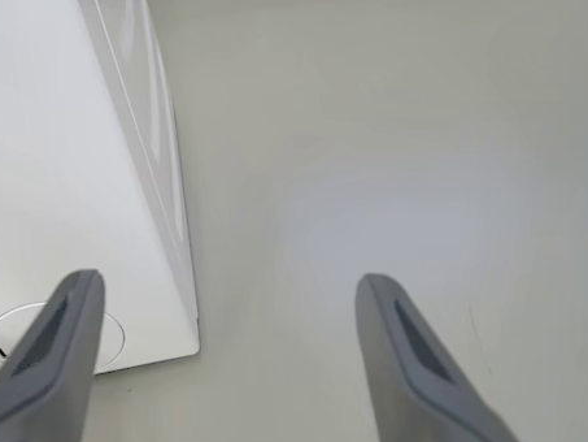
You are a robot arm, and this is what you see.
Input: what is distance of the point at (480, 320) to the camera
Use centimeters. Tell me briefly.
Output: Looking through the camera, the point at (480, 320) is about 50.7 centimeters away.
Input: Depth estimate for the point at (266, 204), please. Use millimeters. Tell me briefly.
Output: The depth of the point at (266, 204) is 610 millimeters.
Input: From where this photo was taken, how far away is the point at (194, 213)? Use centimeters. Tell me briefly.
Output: The distance between the lens and the point at (194, 213) is 61.1 centimeters.
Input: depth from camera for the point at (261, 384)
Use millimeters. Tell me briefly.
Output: Seen from the camera, the point at (261, 384) lies at a depth of 492 millimeters.
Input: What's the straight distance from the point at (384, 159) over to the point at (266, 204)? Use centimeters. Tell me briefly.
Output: Measured in 3D, the distance from the point at (384, 159) to the point at (266, 204) is 12.4 centimeters.
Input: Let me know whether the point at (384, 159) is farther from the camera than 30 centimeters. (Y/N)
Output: Y
